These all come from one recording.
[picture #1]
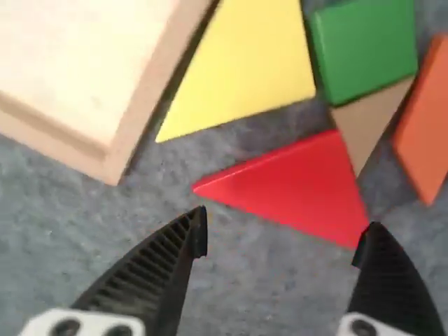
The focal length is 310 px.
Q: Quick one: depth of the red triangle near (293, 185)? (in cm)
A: 13.9 centimetres.
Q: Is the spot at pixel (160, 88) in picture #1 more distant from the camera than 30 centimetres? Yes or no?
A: No.
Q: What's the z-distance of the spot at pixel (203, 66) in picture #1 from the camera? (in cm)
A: 12.1 centimetres.
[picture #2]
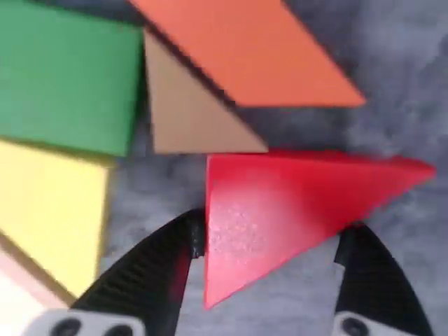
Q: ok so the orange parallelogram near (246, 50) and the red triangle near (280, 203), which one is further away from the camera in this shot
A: The red triangle.
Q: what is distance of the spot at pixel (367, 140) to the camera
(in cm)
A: 11.2 centimetres.
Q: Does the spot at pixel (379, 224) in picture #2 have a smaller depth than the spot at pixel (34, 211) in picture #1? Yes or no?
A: Yes.
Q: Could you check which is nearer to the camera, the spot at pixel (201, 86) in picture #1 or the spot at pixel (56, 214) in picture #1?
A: The spot at pixel (201, 86) in picture #1.
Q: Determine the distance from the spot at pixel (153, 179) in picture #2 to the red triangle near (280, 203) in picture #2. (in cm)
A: 4.9 centimetres.
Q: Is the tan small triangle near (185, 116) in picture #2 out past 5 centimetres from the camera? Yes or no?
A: Yes.
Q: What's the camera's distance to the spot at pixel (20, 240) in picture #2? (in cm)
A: 12.1 centimetres.
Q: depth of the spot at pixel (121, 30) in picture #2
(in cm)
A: 8.6 centimetres.
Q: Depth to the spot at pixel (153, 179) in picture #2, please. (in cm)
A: 12.1 centimetres.
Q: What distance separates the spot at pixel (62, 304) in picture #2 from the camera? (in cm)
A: 13.4 centimetres.
